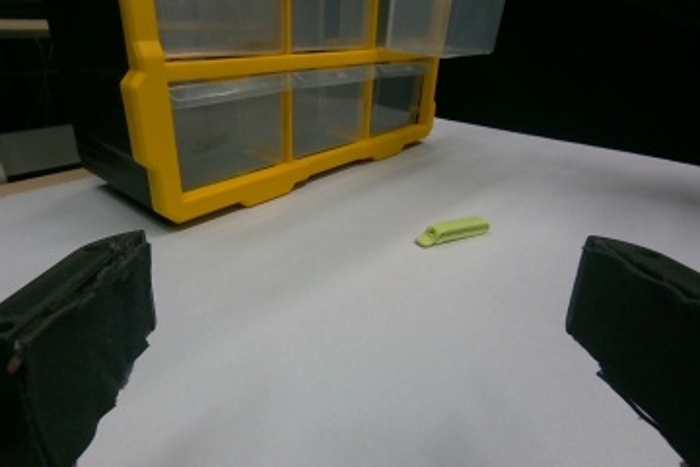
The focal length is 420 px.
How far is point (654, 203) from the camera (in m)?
0.40
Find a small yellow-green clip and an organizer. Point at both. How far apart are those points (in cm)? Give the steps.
Small yellow-green clip: pixel (455, 228), depth ≈ 32.0 cm
Organizer: pixel (240, 94), depth ≈ 32.5 cm
Gap in the image plane ≈ 19.4 cm
Depth gap = 32.5 - 32.0 = 0.5 cm
Distance = √(gap in the image plane² + depth gap²) = √(19.4² + 0.5²) = 19.4 cm
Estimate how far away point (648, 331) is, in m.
0.07
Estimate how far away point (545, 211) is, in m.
0.38
